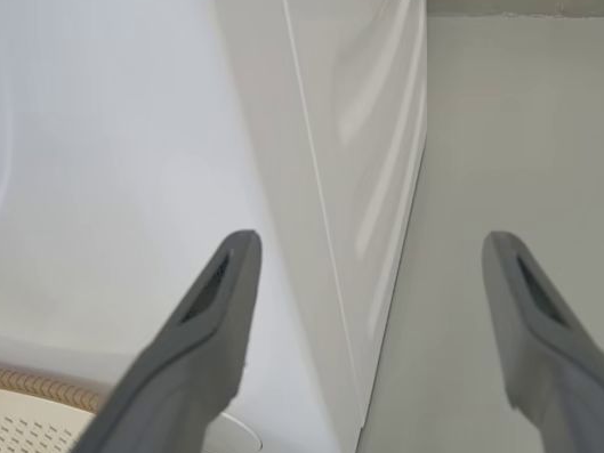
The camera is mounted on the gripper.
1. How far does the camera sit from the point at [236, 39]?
It's roughly 16 centimeters from the lens.
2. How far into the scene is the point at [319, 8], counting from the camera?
Roughly 22 centimeters.
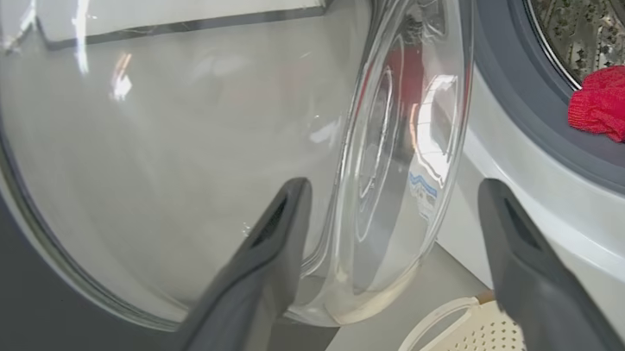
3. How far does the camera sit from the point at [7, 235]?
It's roughly 16 centimeters from the lens.
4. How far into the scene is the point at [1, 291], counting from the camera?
Roughly 16 centimeters.
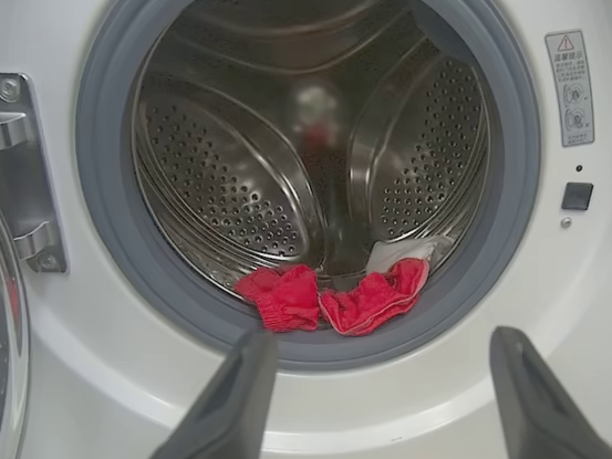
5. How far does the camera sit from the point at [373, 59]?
It's roughly 67 centimeters from the lens.
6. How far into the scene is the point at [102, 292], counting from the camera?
Roughly 44 centimeters.
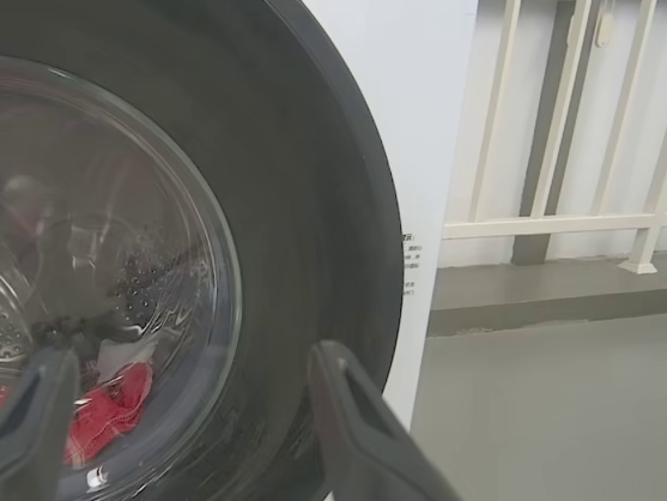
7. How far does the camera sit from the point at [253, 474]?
It's roughly 38 centimeters from the lens.
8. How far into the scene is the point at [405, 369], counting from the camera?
Roughly 44 centimeters.
